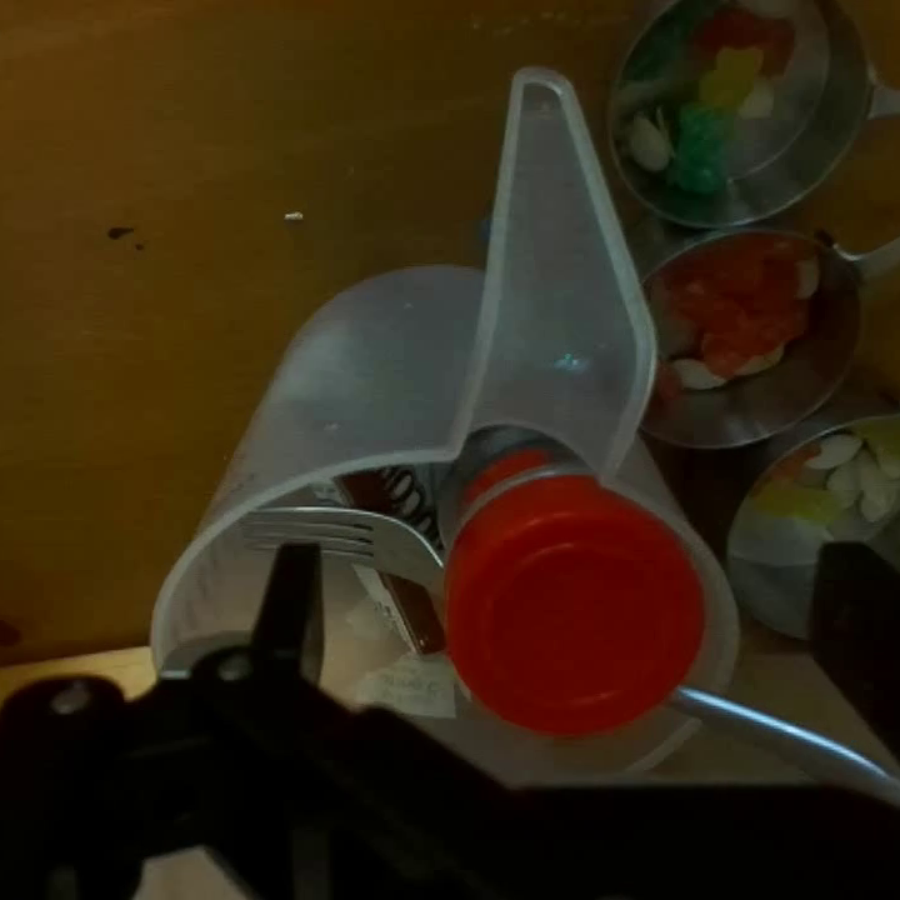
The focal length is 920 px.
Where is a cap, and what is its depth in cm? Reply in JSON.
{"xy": [575, 638], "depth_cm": 18.5}
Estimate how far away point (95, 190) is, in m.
0.278
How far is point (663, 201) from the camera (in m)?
0.254
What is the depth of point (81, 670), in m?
0.394
